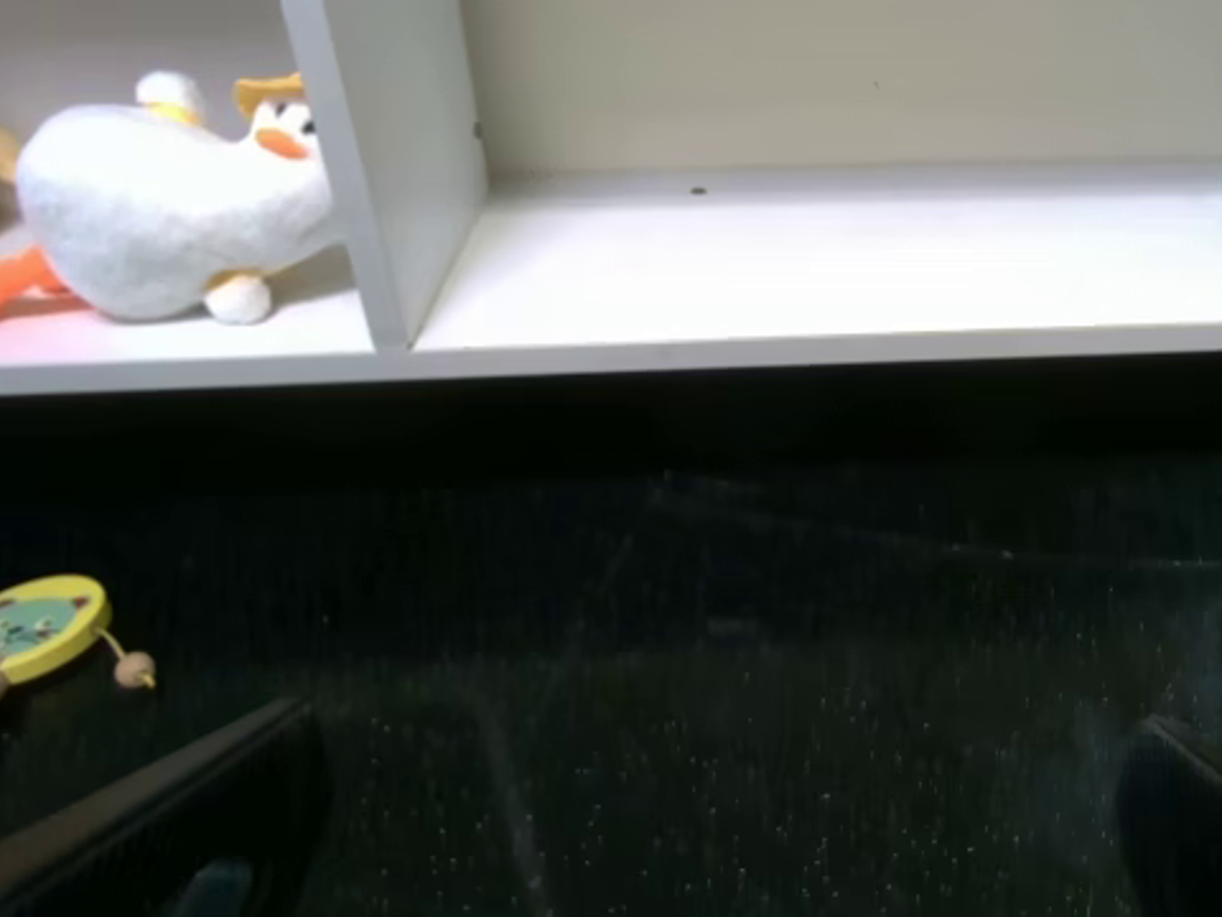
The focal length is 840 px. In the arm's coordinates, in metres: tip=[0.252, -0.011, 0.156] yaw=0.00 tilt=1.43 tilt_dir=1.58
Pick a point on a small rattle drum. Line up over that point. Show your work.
Small rattle drum: at (8, 632)
Spot straight below the gripper: below the image
Offset right in the image: about -0.259 m
Offset up in the image: about 0.131 m
Image right, in the arm's axes = (cos(yaw), sin(yaw)) = (cos(0.00), sin(0.00)) = (1.000, 0.000)
Image up, in the arm's axes = (-sin(yaw), cos(yaw)) = (0.000, 1.000)
Move = offset right * image right + offset up * image up = -0.259 * (1.000, 0.000) + 0.131 * (0.000, 1.000) = (-0.259, 0.131) m
Target = tip + move = (0.252, -0.011) + (-0.259, 0.131) = (-0.007, 0.120) m
Length of the move = sqrt((-0.259)^2 + 0.131^2) = 0.290 m
Already lined up (within 0.02 m)? 0.290 >= 0.02, so no
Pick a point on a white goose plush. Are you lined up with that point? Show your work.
White goose plush: at (169, 210)
Spot straight below the gripper: below the image
Offset right in the image: about -0.197 m
Offset up in the image: about 0.215 m
Image right, in the arm's axes = (cos(yaw), sin(yaw)) = (cos(0.00), sin(0.00)) = (1.000, 0.000)
Image up, in the arm's axes = (-sin(yaw), cos(yaw)) = (0.000, 1.000)
Move = offset right * image right + offset up * image up = -0.197 * (1.000, 0.000) + 0.215 * (0.000, 1.000) = (-0.197, 0.215) m
Target = tip + move = (0.252, -0.011) + (-0.197, 0.215) = (0.055, 0.204) m
Length of the move = sqrt((-0.197)^2 + 0.215^2) = 0.292 m
Lined up (within 0.02 m)? 0.292 >= 0.02, so no
